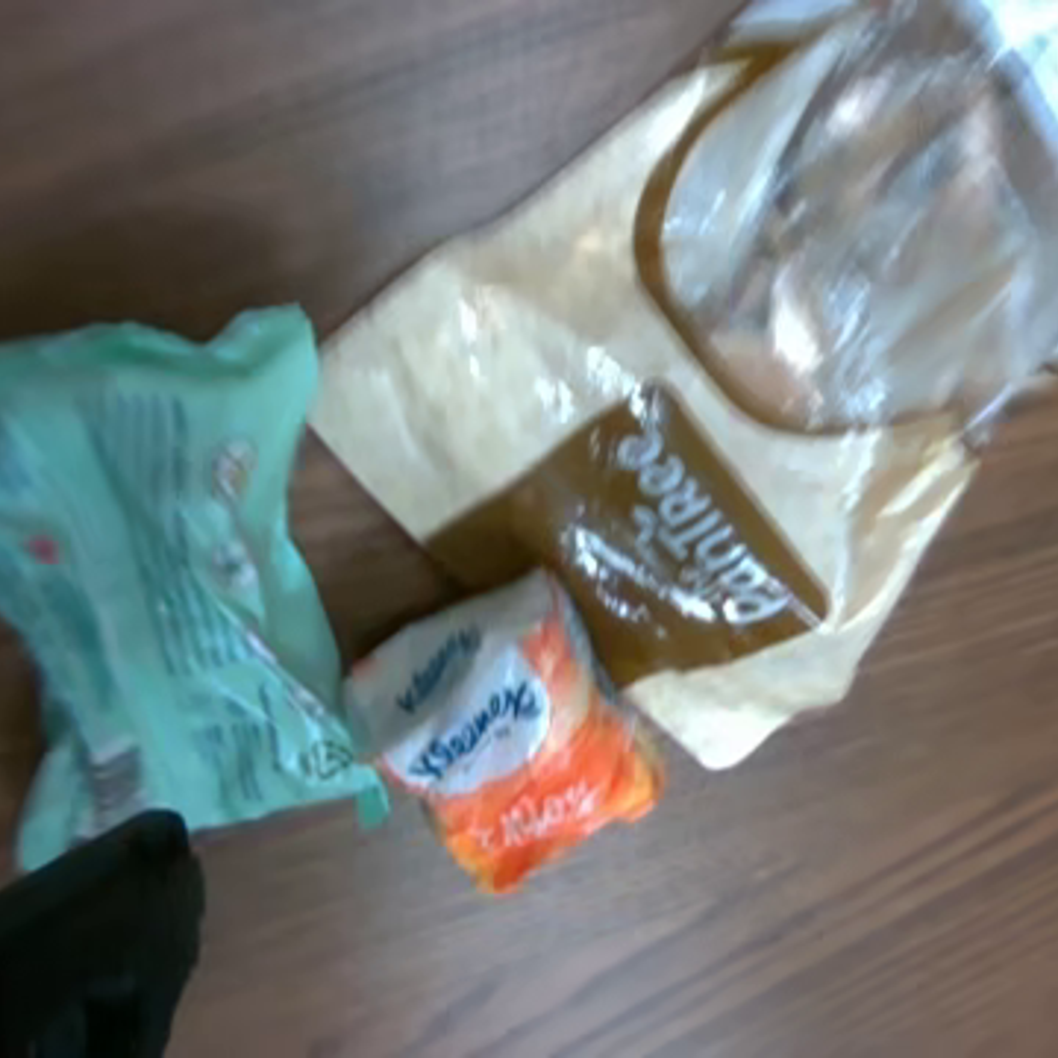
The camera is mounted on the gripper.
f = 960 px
### Does the orange pack near column 501, row 736 measure wider than 3 cm across? Return a boolean.
true

### Which is nearer in depth, the small teal pack near column 89, row 442 or the orange pack near column 501, row 736? Reply in plain English.
The nearer to the camera, of the small teal pack near column 89, row 442 and the orange pack near column 501, row 736, is the small teal pack.

